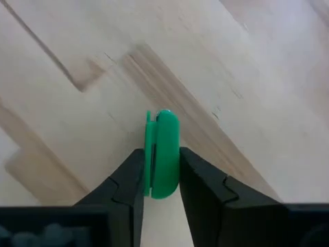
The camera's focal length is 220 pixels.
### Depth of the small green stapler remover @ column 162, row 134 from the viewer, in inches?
Close to 4.0 inches.

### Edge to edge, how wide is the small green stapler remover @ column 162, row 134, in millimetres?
The small green stapler remover @ column 162, row 134: about 16 millimetres.

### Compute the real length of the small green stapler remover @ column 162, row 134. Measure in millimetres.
Approximately 40 millimetres.

